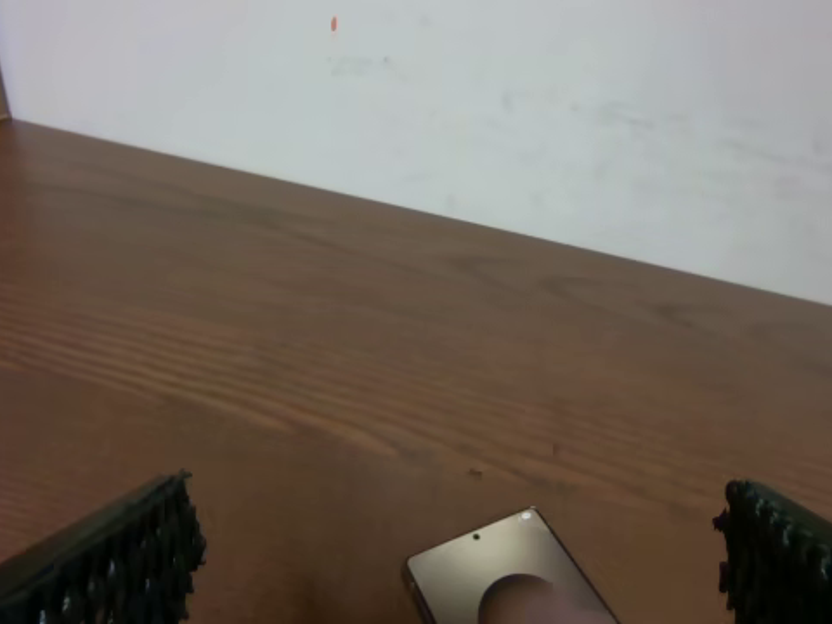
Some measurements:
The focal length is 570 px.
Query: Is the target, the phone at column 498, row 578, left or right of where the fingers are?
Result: right
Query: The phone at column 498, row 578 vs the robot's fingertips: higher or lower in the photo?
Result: lower
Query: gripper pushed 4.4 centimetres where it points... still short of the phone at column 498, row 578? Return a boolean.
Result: true
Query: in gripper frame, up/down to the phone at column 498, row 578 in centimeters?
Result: 15.0 centimetres down
